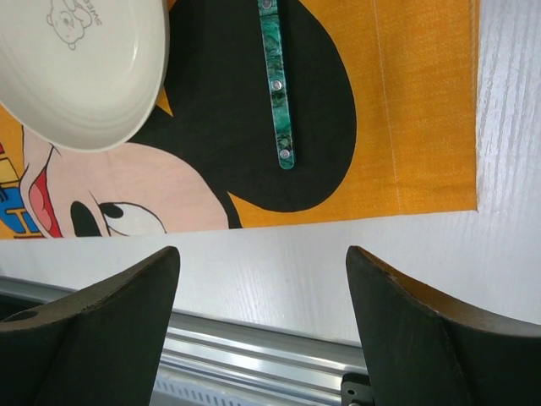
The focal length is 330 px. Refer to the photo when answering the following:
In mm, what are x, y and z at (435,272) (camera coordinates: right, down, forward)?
(119, 48, 237)

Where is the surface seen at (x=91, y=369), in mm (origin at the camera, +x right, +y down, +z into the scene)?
(-41, 37, 74)

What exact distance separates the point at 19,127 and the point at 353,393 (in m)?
0.413

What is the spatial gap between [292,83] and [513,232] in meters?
0.169

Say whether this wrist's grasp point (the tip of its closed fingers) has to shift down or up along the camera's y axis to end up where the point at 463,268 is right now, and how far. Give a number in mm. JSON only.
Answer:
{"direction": "down", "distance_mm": 23}

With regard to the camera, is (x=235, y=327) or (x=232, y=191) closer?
(x=232, y=191)

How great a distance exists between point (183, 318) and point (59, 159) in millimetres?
207

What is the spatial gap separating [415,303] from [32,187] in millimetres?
400

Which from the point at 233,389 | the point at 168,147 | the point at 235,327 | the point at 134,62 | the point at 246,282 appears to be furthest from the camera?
the point at 233,389

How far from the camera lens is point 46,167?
0.330 m

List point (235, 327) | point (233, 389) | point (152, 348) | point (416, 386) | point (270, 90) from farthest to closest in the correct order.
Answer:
1. point (233, 389)
2. point (235, 327)
3. point (270, 90)
4. point (152, 348)
5. point (416, 386)

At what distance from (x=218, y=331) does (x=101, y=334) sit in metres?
0.294

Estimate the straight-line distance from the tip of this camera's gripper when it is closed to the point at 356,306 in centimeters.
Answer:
4.6

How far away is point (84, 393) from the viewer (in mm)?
72

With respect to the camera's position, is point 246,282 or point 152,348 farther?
point 246,282

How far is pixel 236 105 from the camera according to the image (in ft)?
0.762

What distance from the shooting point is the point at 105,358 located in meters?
0.080

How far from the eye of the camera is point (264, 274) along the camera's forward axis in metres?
0.294

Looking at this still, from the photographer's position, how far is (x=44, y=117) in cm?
28.4

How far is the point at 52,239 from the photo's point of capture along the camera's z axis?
0.383 metres

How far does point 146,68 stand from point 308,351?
11.17 inches

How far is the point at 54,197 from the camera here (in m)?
0.348

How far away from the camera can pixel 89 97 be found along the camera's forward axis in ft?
0.890

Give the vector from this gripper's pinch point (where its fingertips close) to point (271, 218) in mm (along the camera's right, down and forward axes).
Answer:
(5, -10, 115)

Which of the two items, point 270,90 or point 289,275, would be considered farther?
point 289,275

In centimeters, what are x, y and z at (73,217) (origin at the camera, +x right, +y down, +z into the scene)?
(-21.1, 1.3, 35.2)

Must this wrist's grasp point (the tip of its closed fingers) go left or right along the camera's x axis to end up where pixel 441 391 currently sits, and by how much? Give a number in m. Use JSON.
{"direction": "right", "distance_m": 0.040}
